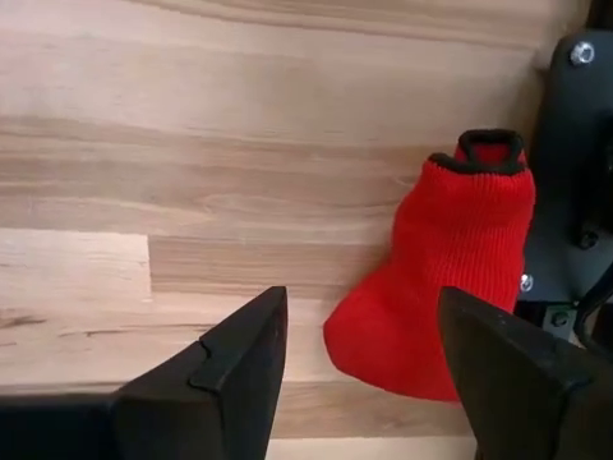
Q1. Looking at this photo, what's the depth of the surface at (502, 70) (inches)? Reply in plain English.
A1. Seen from the camera, the surface at (502, 70) lies at a depth of 7.6 in.

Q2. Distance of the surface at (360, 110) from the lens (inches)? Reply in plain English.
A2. The distance between the lens and the surface at (360, 110) is 7.8 in.

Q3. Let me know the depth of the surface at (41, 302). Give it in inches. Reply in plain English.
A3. From where the picture was taken, the surface at (41, 302) is about 8.7 in away.

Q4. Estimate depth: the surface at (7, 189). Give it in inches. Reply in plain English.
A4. In camera coordinates, the surface at (7, 189) has a depth of 7.9 in.

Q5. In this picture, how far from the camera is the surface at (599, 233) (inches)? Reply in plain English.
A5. As far as I can tell, the surface at (599, 233) is 7.2 in from the camera.

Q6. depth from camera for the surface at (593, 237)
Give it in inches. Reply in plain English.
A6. The scene depth at the surface at (593, 237) is 7.4 in.

